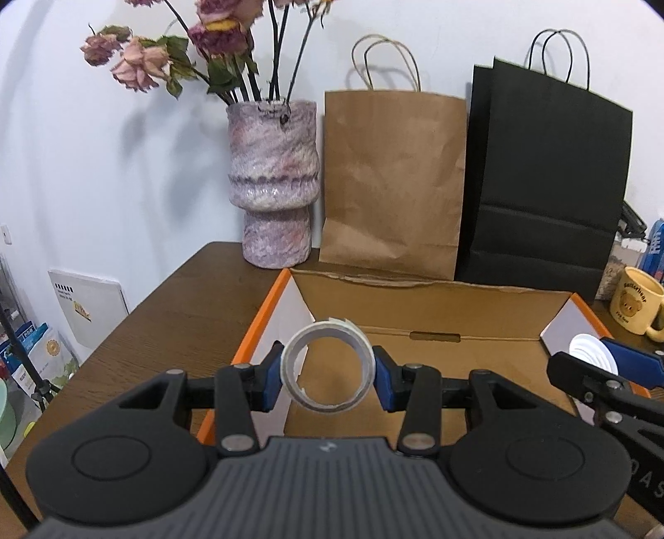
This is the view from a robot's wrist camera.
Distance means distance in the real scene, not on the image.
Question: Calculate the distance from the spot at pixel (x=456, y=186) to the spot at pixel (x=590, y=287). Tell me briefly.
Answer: Just about 28.1 cm.

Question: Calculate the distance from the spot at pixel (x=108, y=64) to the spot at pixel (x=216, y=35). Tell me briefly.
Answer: Just about 46.2 cm.

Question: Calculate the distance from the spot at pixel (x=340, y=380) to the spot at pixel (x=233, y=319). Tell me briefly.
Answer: Just about 15.0 cm.

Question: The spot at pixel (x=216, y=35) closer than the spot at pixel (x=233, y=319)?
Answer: Yes

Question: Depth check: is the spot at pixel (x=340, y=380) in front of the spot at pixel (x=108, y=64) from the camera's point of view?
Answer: Yes

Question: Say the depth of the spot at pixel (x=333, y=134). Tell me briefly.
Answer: Approximately 41.6 cm.

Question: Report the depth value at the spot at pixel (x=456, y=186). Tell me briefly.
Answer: 39.3 cm, roughly.

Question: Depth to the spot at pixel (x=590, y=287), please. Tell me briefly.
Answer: Looks like 36.5 cm.

